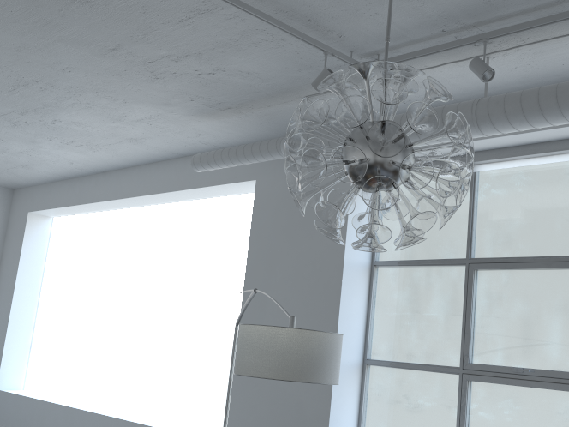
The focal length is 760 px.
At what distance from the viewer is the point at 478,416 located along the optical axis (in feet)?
52.1

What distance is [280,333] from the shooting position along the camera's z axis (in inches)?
116

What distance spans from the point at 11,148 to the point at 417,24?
17.9ft

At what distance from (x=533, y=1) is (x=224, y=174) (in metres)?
3.94

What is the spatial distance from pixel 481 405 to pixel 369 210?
14964 mm

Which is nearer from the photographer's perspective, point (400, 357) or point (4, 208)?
point (4, 208)

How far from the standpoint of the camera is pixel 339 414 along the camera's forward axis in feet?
18.8

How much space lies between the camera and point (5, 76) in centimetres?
588

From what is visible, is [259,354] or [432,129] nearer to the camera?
[432,129]

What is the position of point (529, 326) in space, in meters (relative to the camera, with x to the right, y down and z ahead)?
(5.49, 2.53, 16.89)

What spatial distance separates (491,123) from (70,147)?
4907 millimetres

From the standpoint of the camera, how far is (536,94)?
409 cm

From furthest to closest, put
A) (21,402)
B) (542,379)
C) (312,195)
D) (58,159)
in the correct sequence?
1. (21,402)
2. (58,159)
3. (542,379)
4. (312,195)

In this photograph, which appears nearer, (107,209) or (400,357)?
(107,209)

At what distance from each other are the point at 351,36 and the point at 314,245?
2.13 meters

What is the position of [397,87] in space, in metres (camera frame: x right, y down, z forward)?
(0.30, -0.34, 2.01)

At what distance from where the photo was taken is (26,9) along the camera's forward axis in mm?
4588

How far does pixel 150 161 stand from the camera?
8.12m

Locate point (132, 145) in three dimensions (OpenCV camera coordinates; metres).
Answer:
(-1.49, -0.67, 7.52)

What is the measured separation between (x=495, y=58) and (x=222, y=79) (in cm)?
193

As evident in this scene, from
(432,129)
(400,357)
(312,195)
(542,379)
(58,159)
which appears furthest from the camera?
(400,357)

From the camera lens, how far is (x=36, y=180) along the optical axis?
9824 mm

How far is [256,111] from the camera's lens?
6.04 meters
